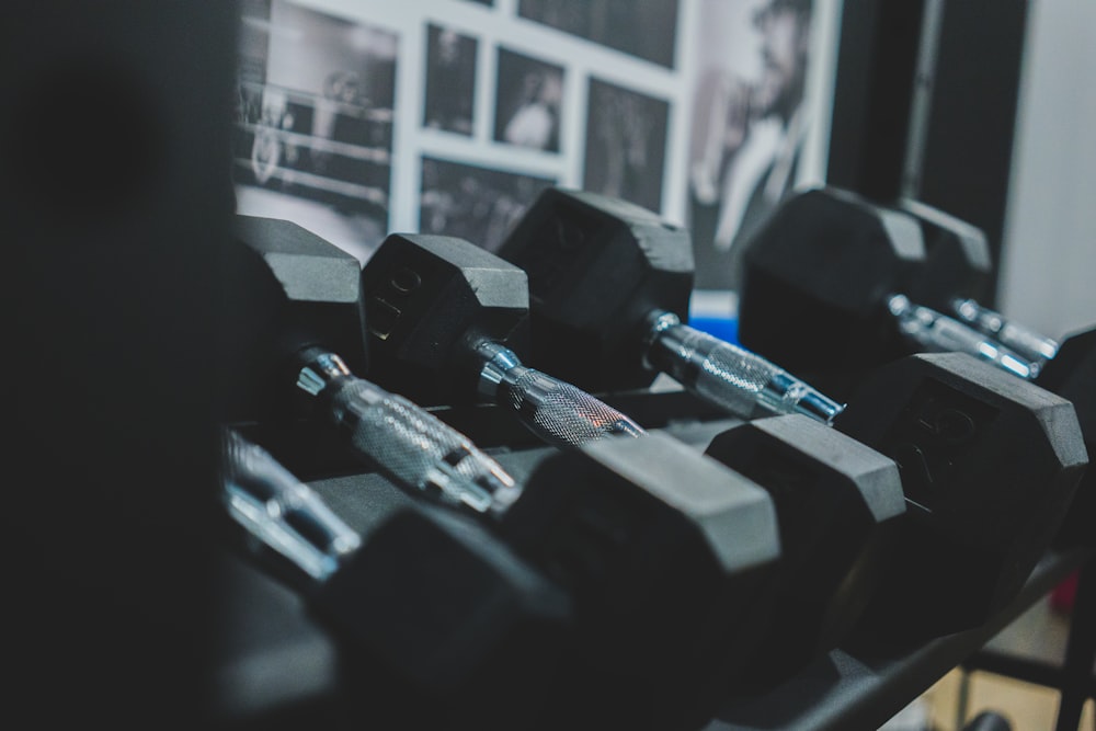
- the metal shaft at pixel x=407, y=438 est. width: 3.0 cm.
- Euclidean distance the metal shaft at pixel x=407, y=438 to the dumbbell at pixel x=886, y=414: 21.2 cm.
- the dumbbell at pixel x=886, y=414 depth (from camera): 62.1 cm.
